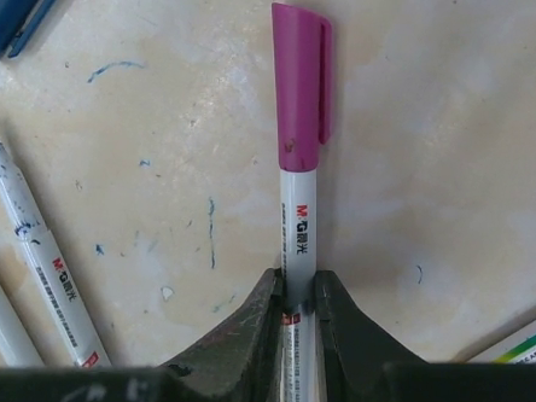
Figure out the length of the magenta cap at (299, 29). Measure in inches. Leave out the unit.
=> 1.6
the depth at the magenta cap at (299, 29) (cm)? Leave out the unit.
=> 11.3
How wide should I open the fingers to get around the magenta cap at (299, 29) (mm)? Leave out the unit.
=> 15
